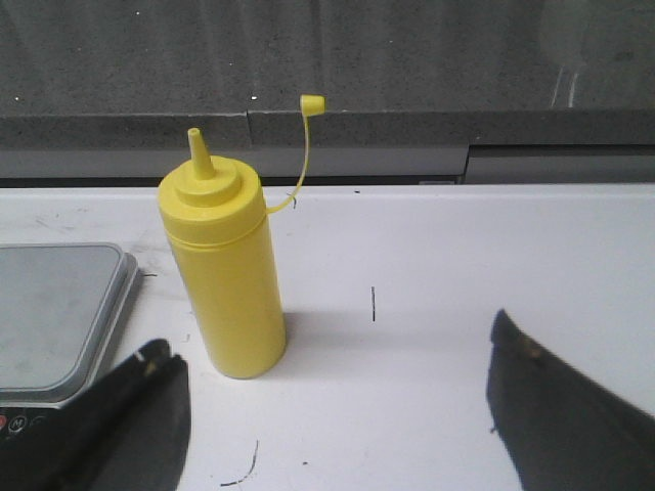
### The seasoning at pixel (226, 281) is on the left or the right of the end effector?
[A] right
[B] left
[B] left

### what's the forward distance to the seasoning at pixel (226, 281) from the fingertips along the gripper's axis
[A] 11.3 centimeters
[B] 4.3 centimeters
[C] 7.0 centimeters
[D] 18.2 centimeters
[D] 18.2 centimeters

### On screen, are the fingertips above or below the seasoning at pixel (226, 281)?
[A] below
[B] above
[A] below

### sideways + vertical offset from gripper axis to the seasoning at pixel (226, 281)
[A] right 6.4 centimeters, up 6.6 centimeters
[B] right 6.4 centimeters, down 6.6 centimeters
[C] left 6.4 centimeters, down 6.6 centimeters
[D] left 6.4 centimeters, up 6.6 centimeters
[C] left 6.4 centimeters, down 6.6 centimeters

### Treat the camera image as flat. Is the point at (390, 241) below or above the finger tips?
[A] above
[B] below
[A] above

